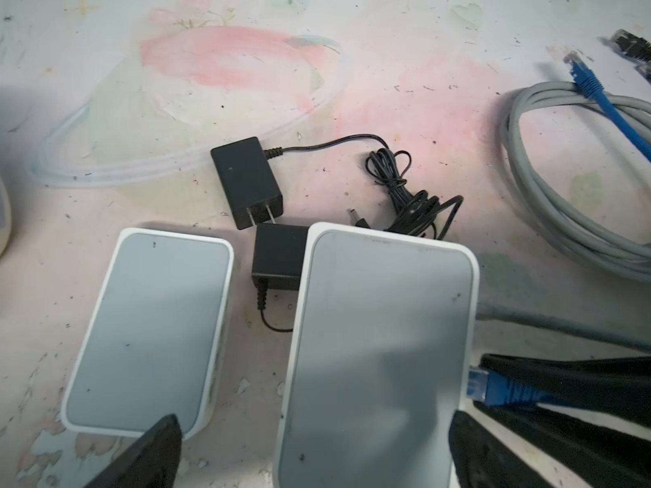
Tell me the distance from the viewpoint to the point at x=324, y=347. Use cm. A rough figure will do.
10 cm.
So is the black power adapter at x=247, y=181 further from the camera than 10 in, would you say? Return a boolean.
False
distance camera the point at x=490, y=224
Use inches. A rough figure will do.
9 in.
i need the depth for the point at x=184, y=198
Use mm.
202 mm.
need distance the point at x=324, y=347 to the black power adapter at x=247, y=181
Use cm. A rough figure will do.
12 cm.
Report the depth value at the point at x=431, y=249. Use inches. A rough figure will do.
4 in.
